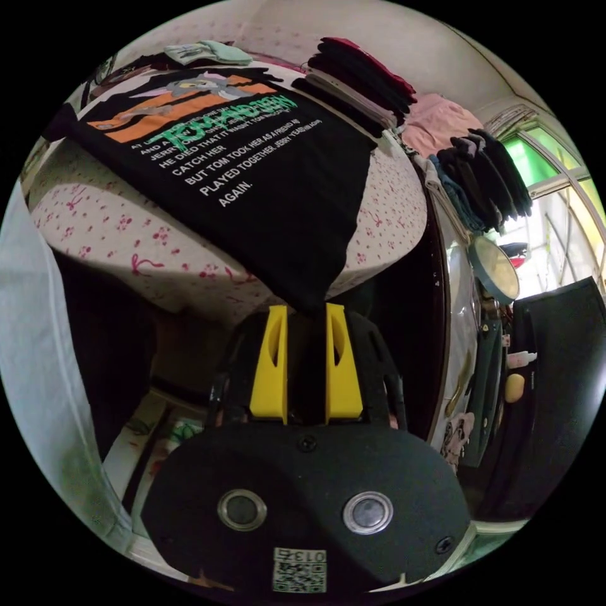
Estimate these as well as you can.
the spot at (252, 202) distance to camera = 16.4 cm
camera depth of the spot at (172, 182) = 12.7 cm
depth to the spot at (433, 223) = 41.9 cm
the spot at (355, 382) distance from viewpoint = 6.8 cm
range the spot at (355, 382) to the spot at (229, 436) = 5.2 cm
